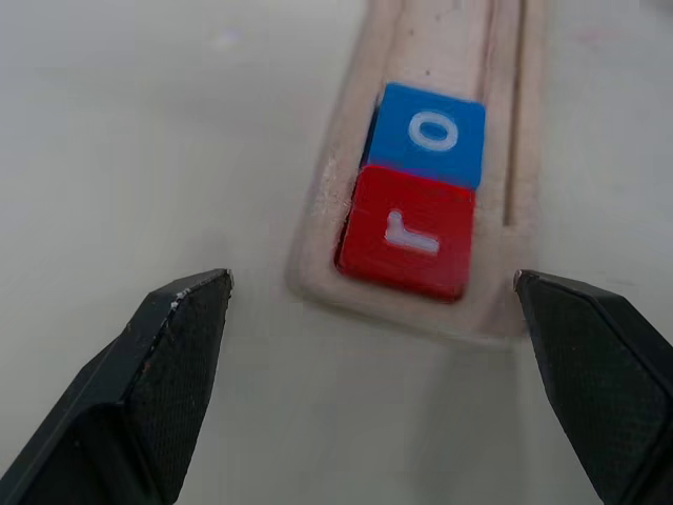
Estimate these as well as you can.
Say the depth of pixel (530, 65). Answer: I'd estimate 13.9 centimeters.
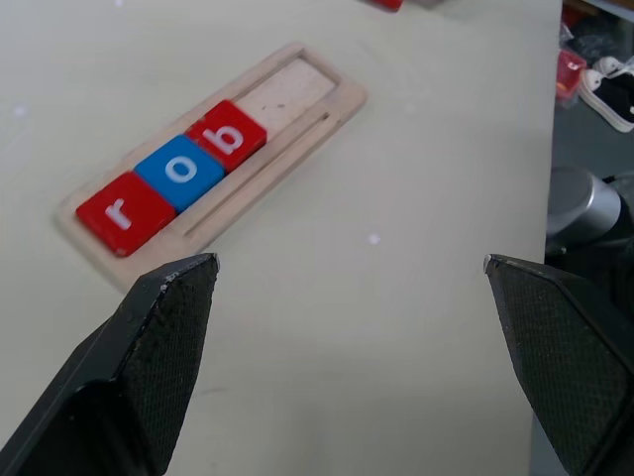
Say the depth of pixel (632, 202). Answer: I'd estimate 37.3 centimeters.
